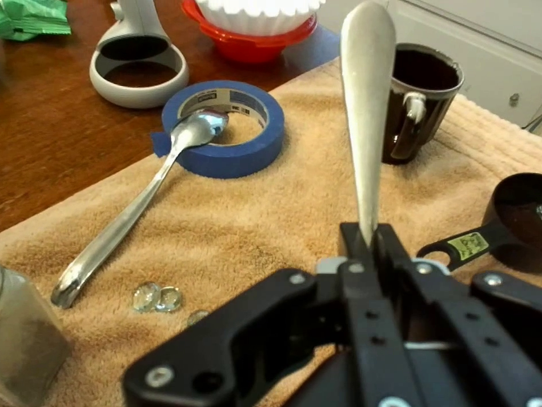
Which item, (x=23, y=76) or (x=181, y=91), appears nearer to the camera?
(x=181, y=91)

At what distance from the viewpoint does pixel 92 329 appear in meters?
0.266

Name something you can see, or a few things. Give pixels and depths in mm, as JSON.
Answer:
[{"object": "metal spoon", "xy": [367, 101], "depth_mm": 173}, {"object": "dark mug", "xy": [424, 101], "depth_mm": 324}, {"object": "black measuring cup", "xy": [541, 221], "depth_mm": 351}]

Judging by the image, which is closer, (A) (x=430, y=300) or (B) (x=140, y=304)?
(A) (x=430, y=300)

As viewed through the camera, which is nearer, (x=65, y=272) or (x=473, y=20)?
(x=65, y=272)

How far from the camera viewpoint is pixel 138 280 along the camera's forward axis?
292mm

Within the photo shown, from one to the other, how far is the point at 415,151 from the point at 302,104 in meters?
0.125

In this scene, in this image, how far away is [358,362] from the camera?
79 mm

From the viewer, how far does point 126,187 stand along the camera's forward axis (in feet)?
1.125

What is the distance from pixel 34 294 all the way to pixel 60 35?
0.373m

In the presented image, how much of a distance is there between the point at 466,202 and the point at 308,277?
0.976ft

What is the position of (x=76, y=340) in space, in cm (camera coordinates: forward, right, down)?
(26.3, -11.9, 8.5)

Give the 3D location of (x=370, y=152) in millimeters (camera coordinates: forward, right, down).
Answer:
(168, 40, -20)

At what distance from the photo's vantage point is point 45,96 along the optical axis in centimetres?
41.0

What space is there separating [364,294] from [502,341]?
0.109 ft

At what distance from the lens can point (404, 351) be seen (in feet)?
0.274

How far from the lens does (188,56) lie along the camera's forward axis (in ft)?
1.566

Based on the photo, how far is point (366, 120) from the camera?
171 mm
